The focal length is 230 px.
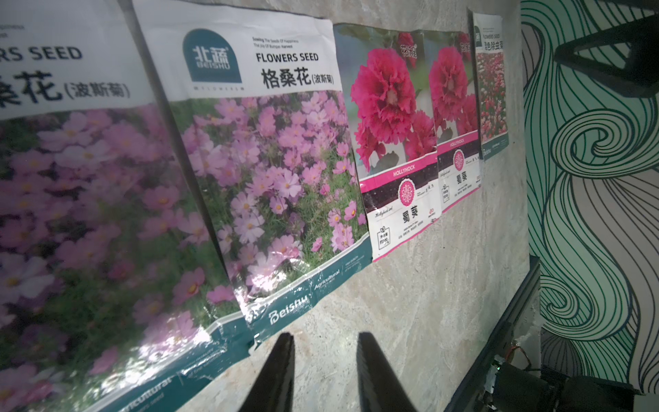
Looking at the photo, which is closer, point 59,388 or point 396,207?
point 59,388

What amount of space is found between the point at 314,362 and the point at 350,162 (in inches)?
5.56

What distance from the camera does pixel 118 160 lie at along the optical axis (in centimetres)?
9.7

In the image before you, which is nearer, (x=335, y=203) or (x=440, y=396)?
(x=335, y=203)

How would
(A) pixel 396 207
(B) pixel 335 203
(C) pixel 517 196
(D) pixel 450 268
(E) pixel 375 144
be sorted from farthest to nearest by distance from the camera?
(C) pixel 517 196, (D) pixel 450 268, (A) pixel 396 207, (E) pixel 375 144, (B) pixel 335 203

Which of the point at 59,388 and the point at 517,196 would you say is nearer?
the point at 59,388

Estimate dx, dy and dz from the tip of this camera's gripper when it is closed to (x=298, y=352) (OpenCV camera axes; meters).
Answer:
(-0.018, 0.043, 0.066)

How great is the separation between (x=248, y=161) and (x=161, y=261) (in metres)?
0.06

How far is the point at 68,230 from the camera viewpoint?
90 mm

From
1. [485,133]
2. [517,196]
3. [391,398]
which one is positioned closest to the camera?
[391,398]

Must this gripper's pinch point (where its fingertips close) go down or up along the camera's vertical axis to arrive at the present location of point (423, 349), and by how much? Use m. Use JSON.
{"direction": "down", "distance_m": 0.094}

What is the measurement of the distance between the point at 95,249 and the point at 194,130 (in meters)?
0.06

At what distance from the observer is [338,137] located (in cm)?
16.6

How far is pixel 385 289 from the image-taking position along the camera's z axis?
0.696 ft

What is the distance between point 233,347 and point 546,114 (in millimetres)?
627

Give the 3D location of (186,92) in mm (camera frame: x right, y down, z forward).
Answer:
(-66, -53, 111)

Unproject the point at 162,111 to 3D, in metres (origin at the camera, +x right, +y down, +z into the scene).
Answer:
(-0.075, -0.043, 0.106)

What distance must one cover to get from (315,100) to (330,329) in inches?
6.11

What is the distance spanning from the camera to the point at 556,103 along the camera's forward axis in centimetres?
43.3

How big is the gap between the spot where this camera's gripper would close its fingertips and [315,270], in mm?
65

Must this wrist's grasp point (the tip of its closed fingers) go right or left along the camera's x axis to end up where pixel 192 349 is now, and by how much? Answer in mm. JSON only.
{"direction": "left", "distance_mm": 68}

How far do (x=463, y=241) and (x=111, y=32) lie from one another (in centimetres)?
35.2

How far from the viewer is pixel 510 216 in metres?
0.40

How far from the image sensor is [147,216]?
4.10 inches

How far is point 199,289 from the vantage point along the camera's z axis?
11.8 cm

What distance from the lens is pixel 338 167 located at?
0.17m

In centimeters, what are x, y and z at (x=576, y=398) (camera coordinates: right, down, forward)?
(31.1, 21.7, 28.4)
